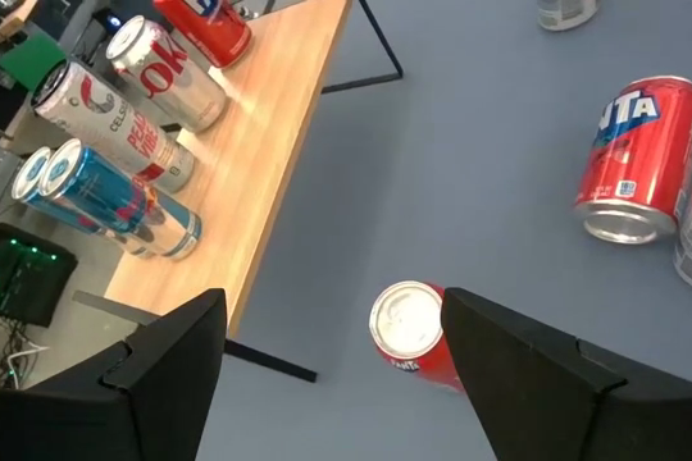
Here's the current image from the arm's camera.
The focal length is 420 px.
If something were placed exactly halfway between the slim blue can at column 83, row 183 and the red can at column 631, row 197, would it appear to the right of the slim blue can at column 83, row 183?
Yes.
A guess about which side of the red can at column 631, row 197 the slim blue can at column 83, row 183 is on turned out correct. Which side was guessed, right or left?
Left.
